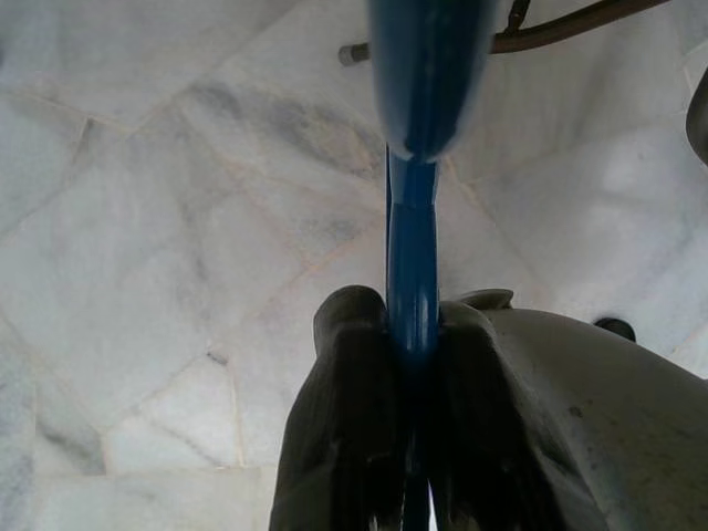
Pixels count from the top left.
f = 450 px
For this image, is the marble floor near (143, 222) less than 2000mm away from the camera? yes
What's the range from the camera to the surface at (214, 470)? about 668mm
Estimate depth: the surface at (303, 175). about 648mm
Depth of the surface at (294, 180) from the viewer? about 648mm
Estimate the camera's range to the surface at (132, 347). about 670mm
Please estimate how far the marble floor near (143, 222) lies from the surface at (217, 152). about 153mm
How far off is the surface at (63, 407) from whoever took this picture? about 677mm
